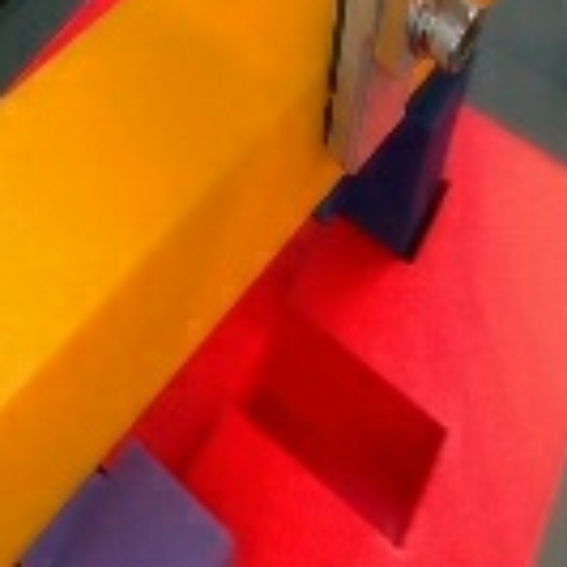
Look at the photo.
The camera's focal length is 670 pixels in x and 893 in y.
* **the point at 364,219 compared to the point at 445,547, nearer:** the point at 445,547
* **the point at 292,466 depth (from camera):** 211 millimeters
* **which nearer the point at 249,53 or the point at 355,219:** the point at 249,53
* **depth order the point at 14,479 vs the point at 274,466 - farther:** the point at 274,466
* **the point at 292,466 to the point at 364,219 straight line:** 71 millimeters
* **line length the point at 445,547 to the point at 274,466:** 53 millimeters
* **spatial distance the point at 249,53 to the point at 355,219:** 126 millimeters
